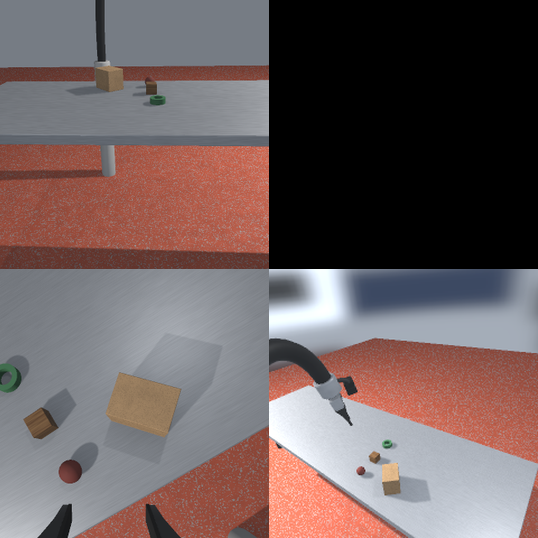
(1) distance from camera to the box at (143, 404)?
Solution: Approximately 0.408 m.
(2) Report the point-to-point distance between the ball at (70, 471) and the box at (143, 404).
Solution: Somewhere around 0.161 m.
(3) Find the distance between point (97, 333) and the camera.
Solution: About 0.520 m from the camera.
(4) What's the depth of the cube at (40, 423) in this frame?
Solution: I'd say 0.449 m.
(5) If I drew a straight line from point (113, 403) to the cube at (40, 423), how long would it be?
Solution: Around 0.138 m, point to point.
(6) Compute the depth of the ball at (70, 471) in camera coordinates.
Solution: About 0.431 m from the camera.
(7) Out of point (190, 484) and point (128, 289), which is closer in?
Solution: Going with point (128, 289).
